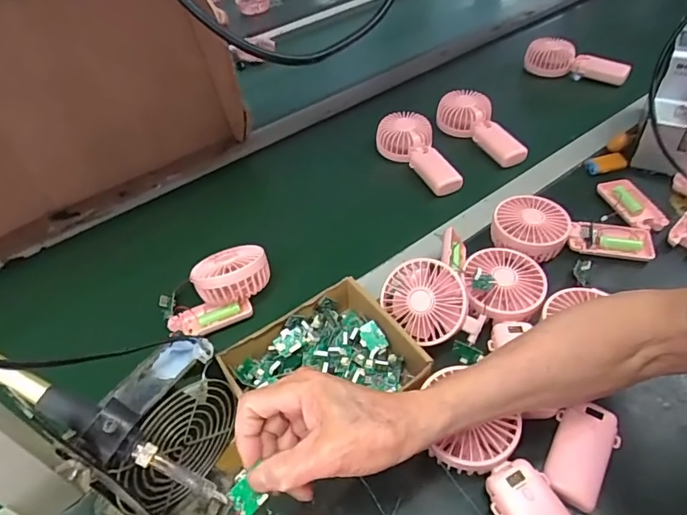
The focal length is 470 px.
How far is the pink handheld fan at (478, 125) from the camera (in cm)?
76.6
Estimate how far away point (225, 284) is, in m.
0.53
